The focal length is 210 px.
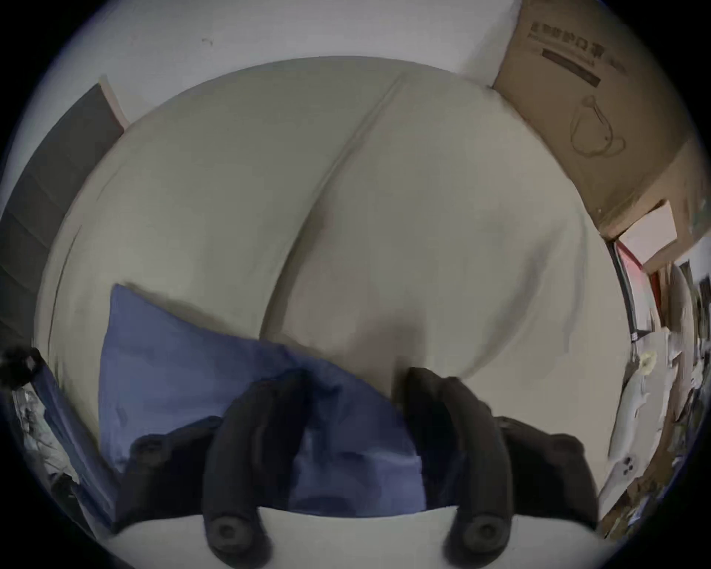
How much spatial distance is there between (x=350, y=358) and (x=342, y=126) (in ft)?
0.650

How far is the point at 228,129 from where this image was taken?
0.164 meters

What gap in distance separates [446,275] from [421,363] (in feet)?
0.166

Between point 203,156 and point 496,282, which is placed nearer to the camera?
point 496,282

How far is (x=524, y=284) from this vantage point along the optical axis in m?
0.113

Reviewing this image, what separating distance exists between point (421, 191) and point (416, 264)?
5.9 centimetres

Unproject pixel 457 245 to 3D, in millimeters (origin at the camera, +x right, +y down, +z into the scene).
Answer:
(63, -25, 120)

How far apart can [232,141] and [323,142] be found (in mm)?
99

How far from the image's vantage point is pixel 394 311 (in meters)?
0.108

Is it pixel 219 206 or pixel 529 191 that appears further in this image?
pixel 529 191

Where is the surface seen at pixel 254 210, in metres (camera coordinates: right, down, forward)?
(-0.068, -0.050, 0.126)

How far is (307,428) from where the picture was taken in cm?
8.9

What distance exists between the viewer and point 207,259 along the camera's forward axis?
115mm

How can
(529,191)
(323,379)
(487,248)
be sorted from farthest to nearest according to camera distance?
(529,191) > (487,248) > (323,379)

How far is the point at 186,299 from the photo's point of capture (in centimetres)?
10.7

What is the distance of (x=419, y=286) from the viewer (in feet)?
0.365

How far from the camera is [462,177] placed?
14.3cm

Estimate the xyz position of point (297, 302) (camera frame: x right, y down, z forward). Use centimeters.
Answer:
(-3.1, 1.0, 11.0)

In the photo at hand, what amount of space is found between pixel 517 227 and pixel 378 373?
0.149 meters

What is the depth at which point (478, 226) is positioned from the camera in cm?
12.6

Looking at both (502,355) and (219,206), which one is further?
(219,206)

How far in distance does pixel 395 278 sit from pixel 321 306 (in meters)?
0.042

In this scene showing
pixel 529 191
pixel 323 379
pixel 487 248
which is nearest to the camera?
pixel 323 379
